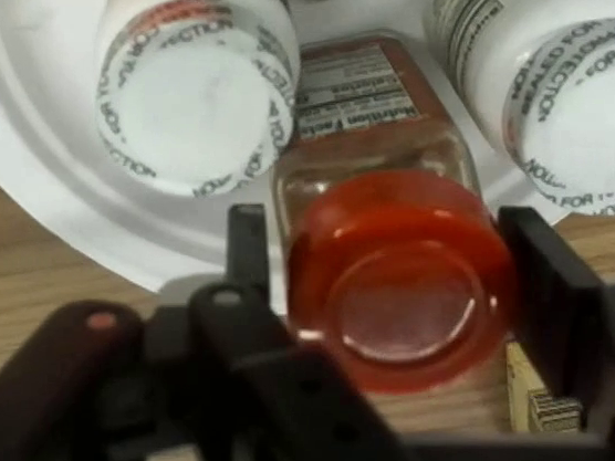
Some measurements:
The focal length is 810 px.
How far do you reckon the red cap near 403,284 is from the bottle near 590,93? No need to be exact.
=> My estimate is 54 mm.
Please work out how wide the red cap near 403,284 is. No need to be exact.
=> I'd put it at 42 mm.
